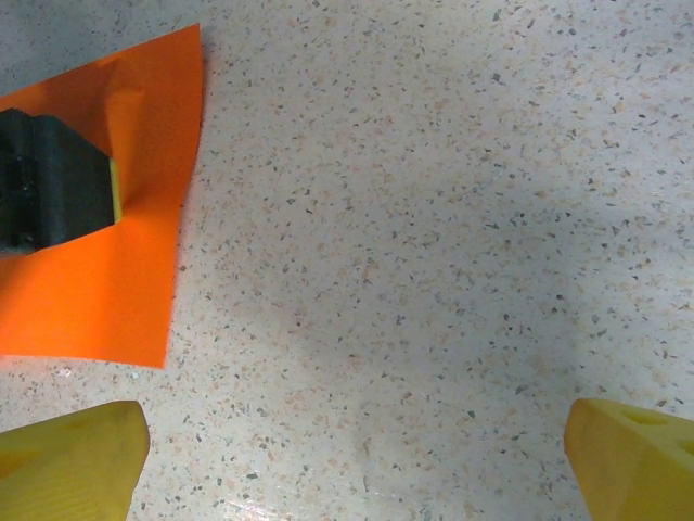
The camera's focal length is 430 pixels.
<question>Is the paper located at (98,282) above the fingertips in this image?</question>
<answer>yes</answer>
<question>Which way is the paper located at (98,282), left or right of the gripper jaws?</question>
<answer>left</answer>
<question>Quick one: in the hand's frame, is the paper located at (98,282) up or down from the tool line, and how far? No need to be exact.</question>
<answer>5 centimeters down</answer>
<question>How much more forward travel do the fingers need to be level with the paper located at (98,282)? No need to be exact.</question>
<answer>15 centimeters</answer>
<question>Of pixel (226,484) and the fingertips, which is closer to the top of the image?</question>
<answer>the fingertips</answer>
